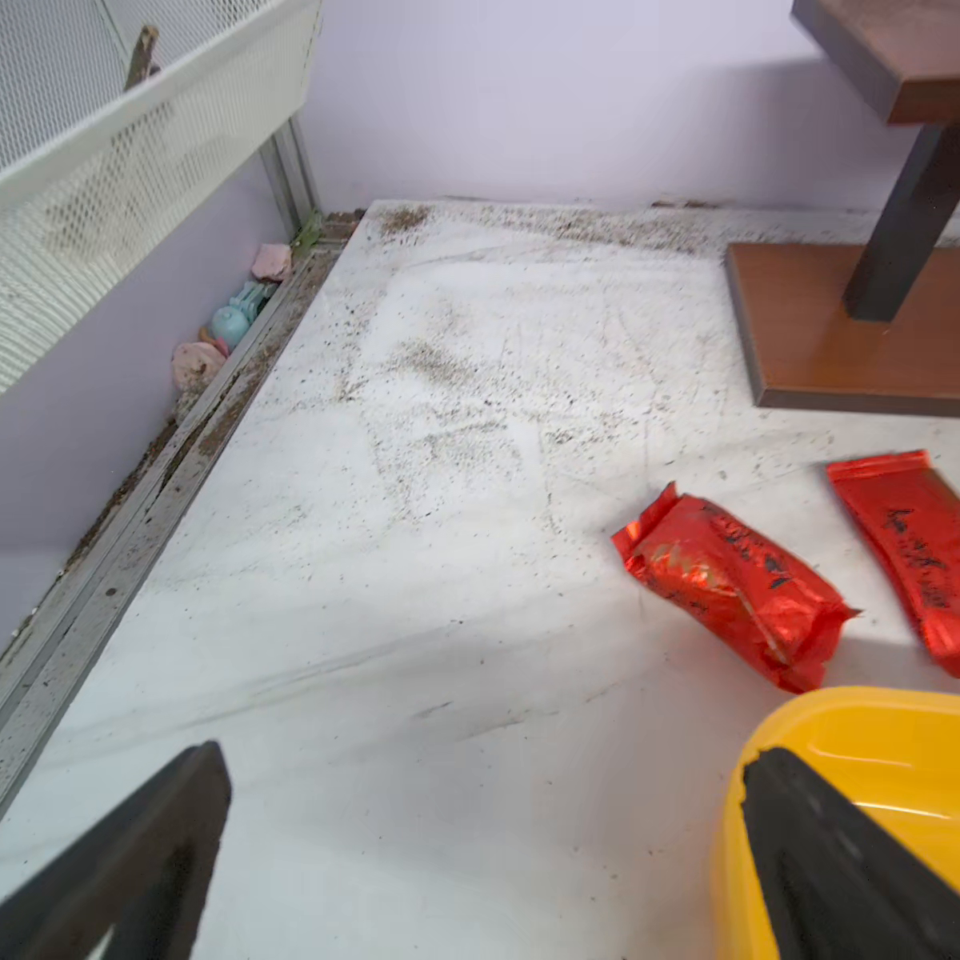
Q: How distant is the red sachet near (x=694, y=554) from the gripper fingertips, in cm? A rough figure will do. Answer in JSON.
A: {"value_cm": 16}
